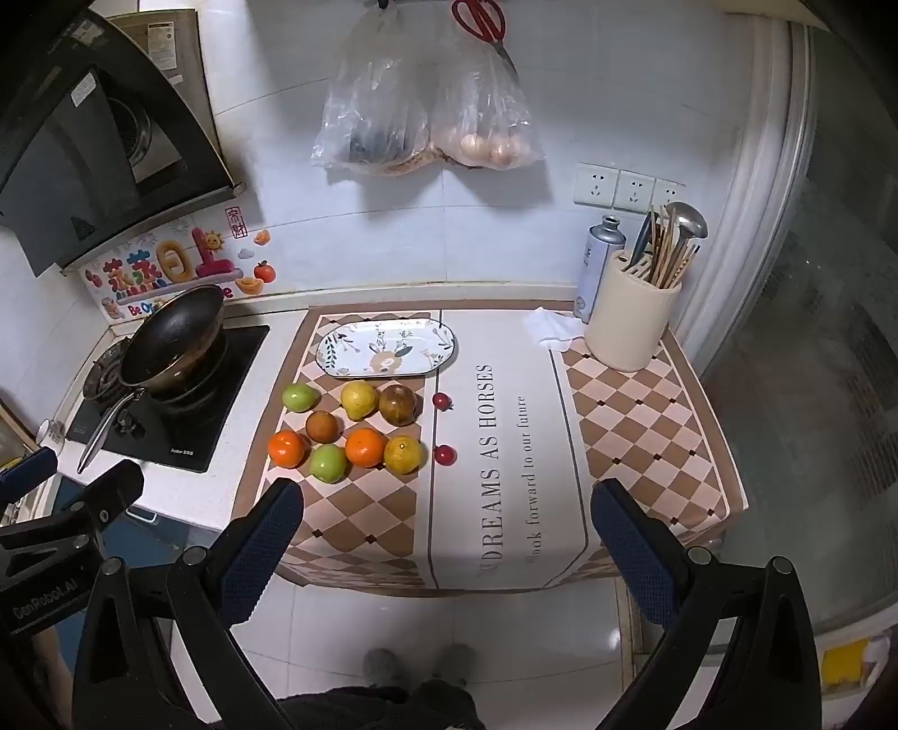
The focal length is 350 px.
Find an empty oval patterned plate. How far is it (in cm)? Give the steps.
Pixel: (336, 350)
Edges: (316, 347), (457, 347)
Apparent span = 457 - 316 = 141 px
Actual span ≈ 28.3 cm
Distance = focal length * actual span / apparent span = 350 * 28.3 / 141 = 70.2 cm
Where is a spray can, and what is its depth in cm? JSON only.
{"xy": [598, 263], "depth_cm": 61.5}
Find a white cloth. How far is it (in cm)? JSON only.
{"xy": [547, 329], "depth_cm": 69.8}
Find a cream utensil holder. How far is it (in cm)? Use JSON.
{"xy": [631, 320], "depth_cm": 54.6}
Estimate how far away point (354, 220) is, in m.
0.643
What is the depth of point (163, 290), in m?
0.726
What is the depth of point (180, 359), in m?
0.494
